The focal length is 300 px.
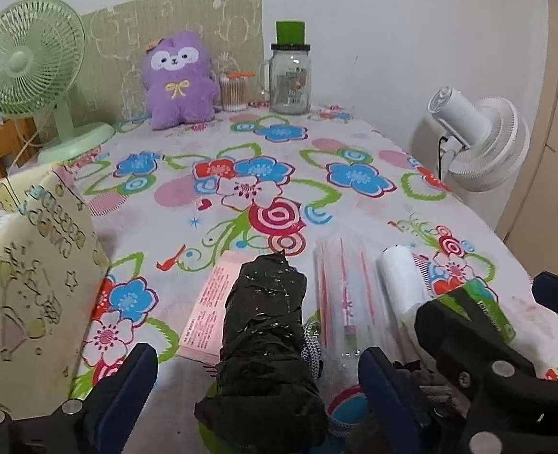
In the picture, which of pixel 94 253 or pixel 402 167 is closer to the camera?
pixel 94 253

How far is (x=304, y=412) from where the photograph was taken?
0.102 meters

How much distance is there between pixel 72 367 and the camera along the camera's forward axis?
0.129 meters

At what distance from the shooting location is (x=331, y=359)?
14.9cm

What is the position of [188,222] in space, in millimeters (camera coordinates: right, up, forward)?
(-80, 5, 256)

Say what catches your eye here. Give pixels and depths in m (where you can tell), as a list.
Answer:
- clear red-striped pack (349, 301)
- flowered tablecloth (253, 158): 0.364 m
- glass jar (290, 76)
- white fan (483, 139): 0.587 m
- cotton-swab jar (235, 93): 0.542 m
- green fan (28, 61)

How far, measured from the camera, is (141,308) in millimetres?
178

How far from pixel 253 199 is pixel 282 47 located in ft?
1.129

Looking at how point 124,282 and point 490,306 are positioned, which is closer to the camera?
point 490,306

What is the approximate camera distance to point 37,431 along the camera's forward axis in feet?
0.144

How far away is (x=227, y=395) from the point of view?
108mm

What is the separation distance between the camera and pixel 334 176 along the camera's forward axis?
32.9 cm

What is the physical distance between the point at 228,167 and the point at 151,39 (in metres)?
0.422

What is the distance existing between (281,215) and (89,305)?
0.176m

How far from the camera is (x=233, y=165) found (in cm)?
34.9

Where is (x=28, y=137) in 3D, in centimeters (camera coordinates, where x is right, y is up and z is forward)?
(-56.7, 23.6, 47.8)

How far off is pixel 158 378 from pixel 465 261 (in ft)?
0.838
